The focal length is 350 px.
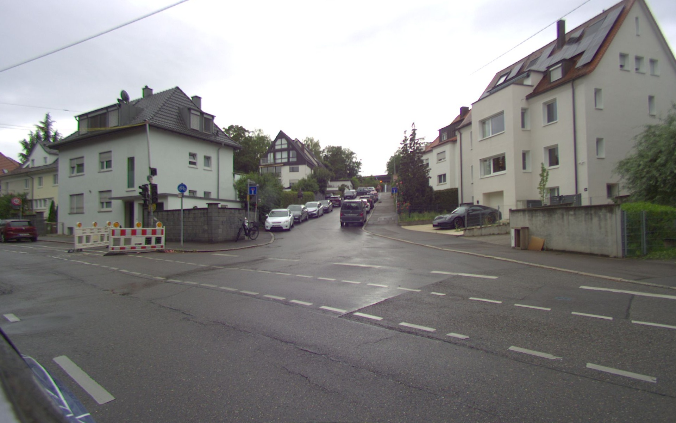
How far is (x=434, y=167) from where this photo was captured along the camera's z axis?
1852 inches

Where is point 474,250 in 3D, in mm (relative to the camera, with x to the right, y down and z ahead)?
(5155, 1407, 12757)

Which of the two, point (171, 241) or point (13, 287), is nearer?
point (13, 287)

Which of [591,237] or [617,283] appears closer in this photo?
[617,283]

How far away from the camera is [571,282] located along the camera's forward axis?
273 inches

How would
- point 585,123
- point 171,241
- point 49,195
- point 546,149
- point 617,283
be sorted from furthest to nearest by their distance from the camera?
1. point 49,195
2. point 546,149
3. point 585,123
4. point 171,241
5. point 617,283

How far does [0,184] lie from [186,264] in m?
56.1

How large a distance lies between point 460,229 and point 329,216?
64.9 feet

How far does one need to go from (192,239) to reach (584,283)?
54.5ft

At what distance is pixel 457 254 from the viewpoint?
11.8m

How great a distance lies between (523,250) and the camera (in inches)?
505

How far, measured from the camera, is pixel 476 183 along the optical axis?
28.6 metres

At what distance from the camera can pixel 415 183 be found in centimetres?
3166

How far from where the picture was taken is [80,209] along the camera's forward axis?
94.0 feet

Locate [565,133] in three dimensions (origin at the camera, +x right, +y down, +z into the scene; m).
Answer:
(15.02, -4.84, 22.61)

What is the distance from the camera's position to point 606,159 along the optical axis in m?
21.6

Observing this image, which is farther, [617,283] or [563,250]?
[563,250]

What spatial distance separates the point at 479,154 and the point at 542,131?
5008 mm

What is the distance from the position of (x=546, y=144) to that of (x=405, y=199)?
11352 mm

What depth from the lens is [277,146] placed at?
70.6m

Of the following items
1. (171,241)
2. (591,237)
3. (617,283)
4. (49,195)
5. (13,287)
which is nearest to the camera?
(617,283)

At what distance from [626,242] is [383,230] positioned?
51.3 feet

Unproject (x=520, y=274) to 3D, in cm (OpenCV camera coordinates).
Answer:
(426, 141, 797)
